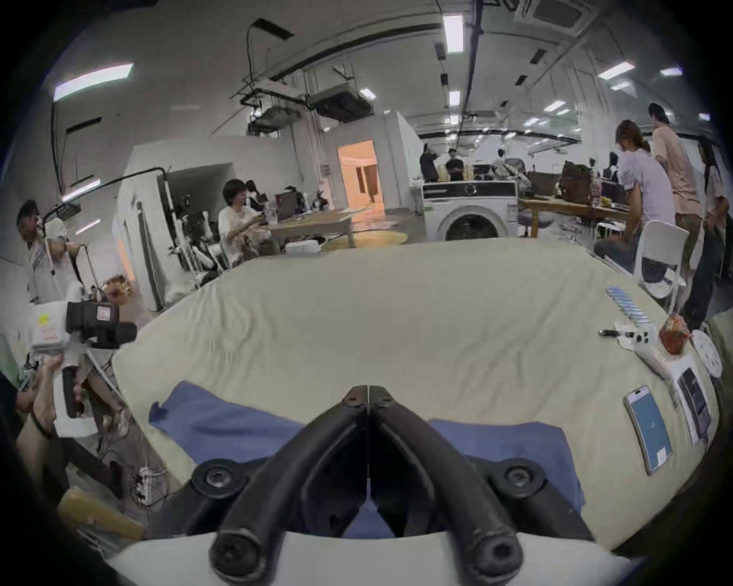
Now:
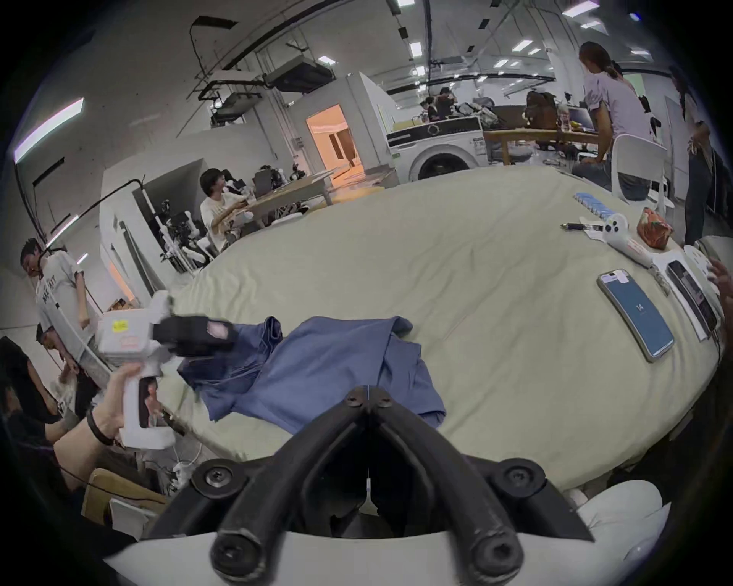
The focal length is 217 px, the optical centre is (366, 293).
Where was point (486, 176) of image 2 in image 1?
[519, 252]
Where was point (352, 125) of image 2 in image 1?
[381, 162]
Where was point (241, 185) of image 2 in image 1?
[263, 200]
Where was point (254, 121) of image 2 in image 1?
[288, 138]
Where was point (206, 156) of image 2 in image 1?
[236, 161]
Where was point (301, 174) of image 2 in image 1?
[324, 202]
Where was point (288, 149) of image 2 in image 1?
[315, 174]
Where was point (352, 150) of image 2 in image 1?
[375, 187]
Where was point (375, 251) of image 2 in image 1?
[412, 333]
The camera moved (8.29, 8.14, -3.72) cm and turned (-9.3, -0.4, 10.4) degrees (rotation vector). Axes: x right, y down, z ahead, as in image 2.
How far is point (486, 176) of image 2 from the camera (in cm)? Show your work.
In image 1: (519, 252)
Lens distortion: too large to triangulate
Depth ≈ 71.2 cm
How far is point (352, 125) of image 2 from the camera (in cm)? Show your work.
In image 1: (381, 162)
Lens distortion: too large to triangulate
Depth ≈ 479.9 cm
